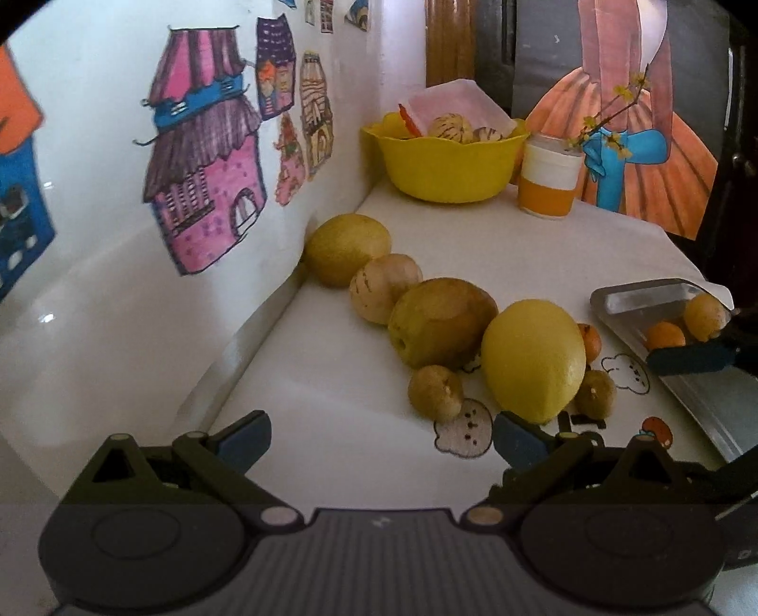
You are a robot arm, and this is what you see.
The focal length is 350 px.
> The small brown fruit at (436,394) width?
1.1 in
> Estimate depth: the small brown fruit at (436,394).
6.5 in
